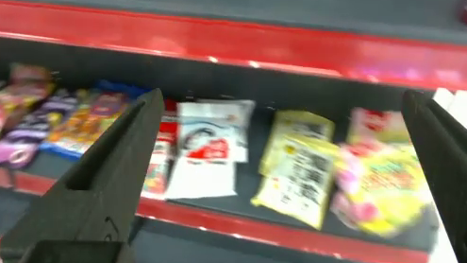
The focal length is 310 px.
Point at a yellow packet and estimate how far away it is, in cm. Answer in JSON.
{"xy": [293, 191], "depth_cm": 60.6}
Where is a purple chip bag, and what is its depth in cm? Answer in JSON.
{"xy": [13, 151], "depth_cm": 69.7}
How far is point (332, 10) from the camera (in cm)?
28.6
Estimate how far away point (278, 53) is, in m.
0.277
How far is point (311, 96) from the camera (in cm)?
74.6
